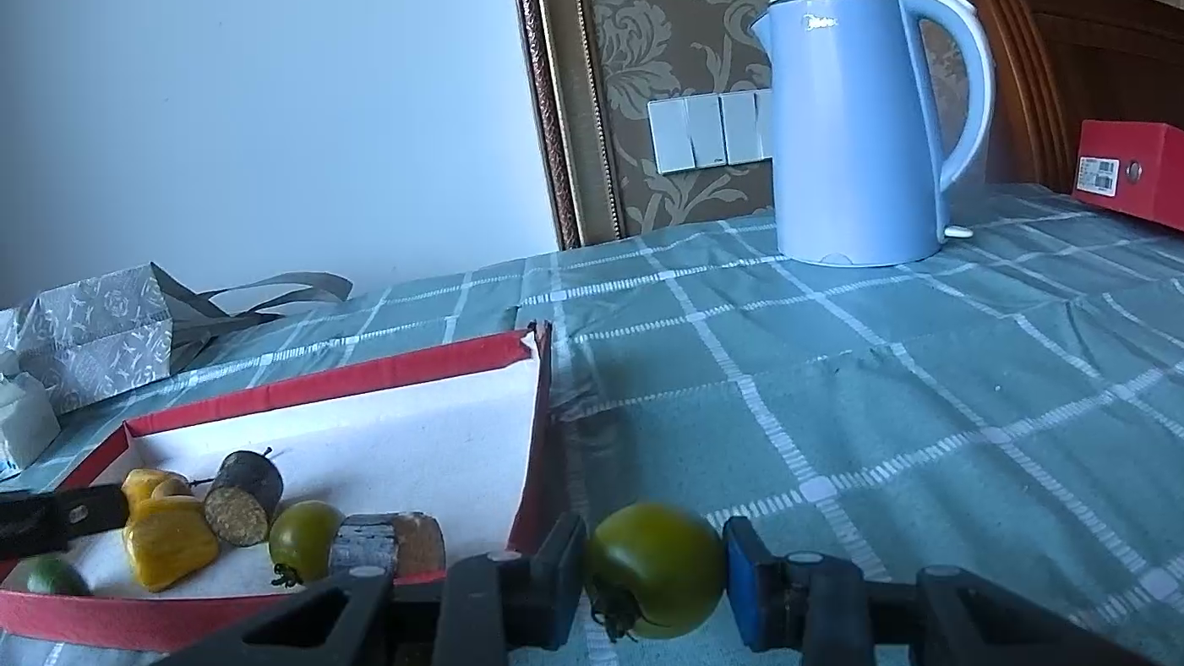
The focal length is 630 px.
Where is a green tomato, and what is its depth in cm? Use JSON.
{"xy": [655, 560], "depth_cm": 11.9}
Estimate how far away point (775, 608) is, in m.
0.09
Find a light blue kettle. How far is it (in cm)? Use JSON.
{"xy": [861, 167], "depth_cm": 45.6}
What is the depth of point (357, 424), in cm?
33.3
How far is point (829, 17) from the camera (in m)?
0.42
